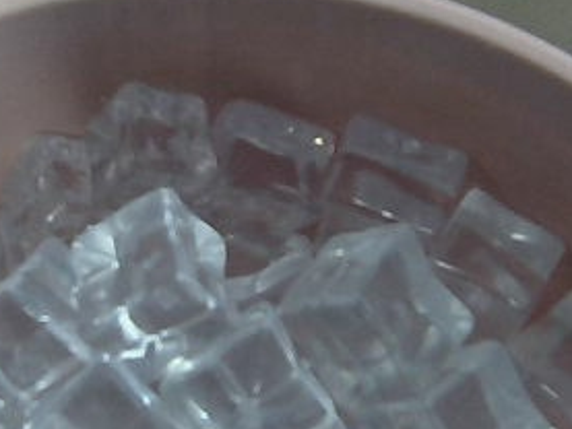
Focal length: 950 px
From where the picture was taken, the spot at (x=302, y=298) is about 16.7 cm away.
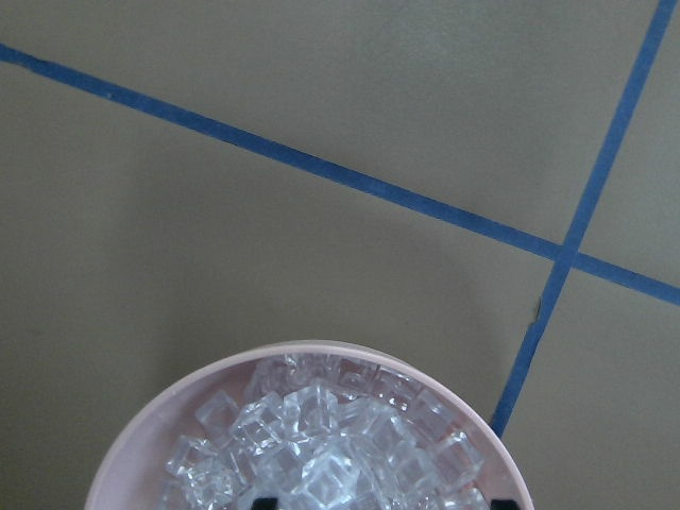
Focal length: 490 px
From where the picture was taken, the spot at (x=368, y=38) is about 28.7 cm away.
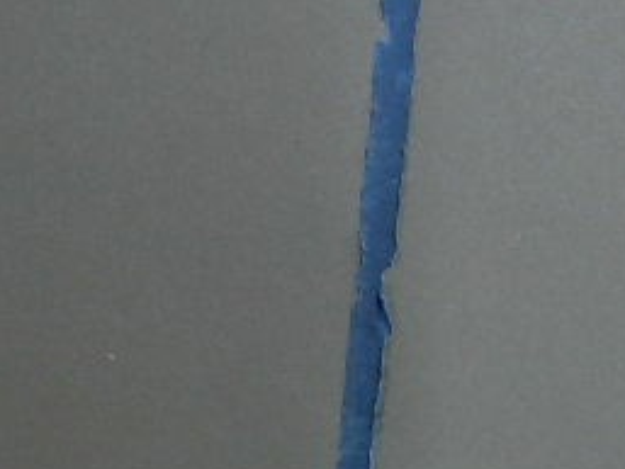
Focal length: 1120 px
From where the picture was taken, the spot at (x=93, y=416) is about 25.3 cm away.
